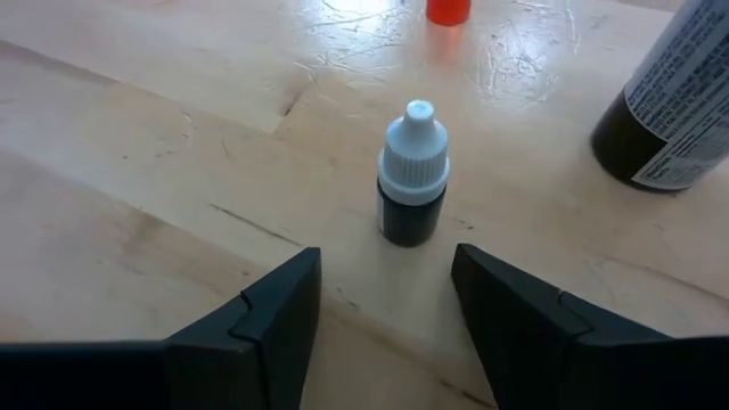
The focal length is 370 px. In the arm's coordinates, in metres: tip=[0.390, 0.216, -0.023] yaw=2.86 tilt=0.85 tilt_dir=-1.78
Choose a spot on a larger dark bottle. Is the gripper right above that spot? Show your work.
Larger dark bottle: pixel (673, 103)
Where the gripper would land: (398, 266)
Gap right in the image ≈ 0.070 m
Gap up in the image ≈ 0.032 m
Image right, in the arm's axes = (cos(yaw), sin(yaw)) = (cos(2.86), sin(2.86)) = (-0.961, 0.278)
Image up, in the arm's axes = (-sin(yaw), cos(yaw)) = (-0.278, -0.961)
Move = gap right × image right + gap up × image up = 0.070 × (-0.961, 0.278) + 0.032 × (-0.278, -0.961) = (-0.076, -0.011) m
New position = tip + move = (0.390, 0.216) + (-0.076, -0.011) = (0.314, 0.205) m
Distance to move = √((-0.076)² + (-0.011)²) = 0.077 m
Lined up (within 0.02 m)? 0.077 ≥ 0.02, so no
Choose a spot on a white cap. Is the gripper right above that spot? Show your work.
White cap: pixel (411, 171)
Where the gripper would land: (398, 266)
Gap right in the image ≈ 0.003 m
Gap up in the image ≈ 0.008 m
Image right, in the arm's axes = (cos(yaw), sin(yaw)) = (cos(2.86), sin(2.86)) = (-0.961, 0.278)
Image up, in the arm's axes = (-sin(yaw), cos(yaw)) = (-0.278, -0.961)
Move = gap right × image right + gap up × image up = 0.003 × (-0.961, 0.278) + 0.008 × (-0.278, -0.961) = (-0.005, -0.007) m
New position = tip + move = (0.390, 0.216) + (-0.005, -0.007) = (0.385, 0.209) m
Distance to move = √((-0.005)² + (-0.007)²) = 0.009 m
Lined up (within 0.02 m)? 0.009 < 0.02, so yes
